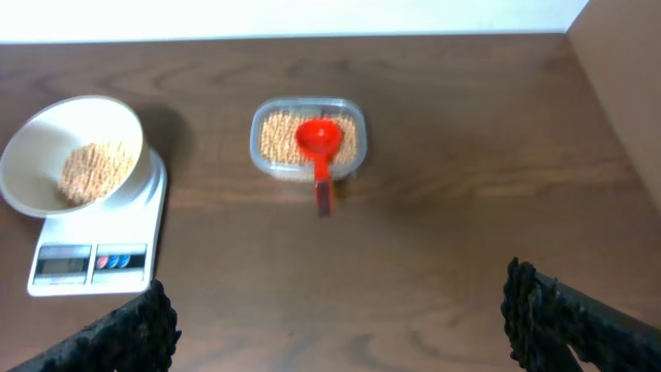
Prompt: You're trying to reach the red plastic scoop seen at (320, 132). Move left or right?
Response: Left, that's it.

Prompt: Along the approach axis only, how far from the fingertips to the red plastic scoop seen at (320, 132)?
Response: Estimated 15.6 inches.

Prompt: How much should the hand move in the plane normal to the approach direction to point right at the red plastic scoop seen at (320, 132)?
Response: You'd move 0.5 inches to the left and 2.4 inches down.

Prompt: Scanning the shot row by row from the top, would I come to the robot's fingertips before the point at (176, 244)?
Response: No.

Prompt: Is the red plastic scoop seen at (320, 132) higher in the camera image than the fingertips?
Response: Yes.

